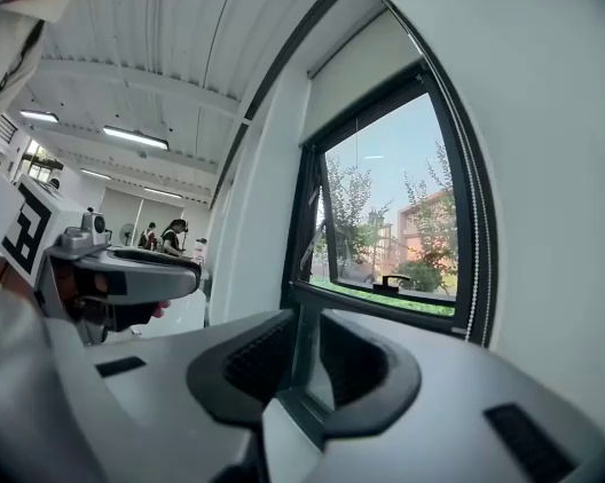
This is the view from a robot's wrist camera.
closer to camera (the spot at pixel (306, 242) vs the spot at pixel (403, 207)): the spot at pixel (403, 207)
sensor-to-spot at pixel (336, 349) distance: 9.0 cm
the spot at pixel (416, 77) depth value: 36.1 cm
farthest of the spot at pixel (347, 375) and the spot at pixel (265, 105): the spot at pixel (265, 105)
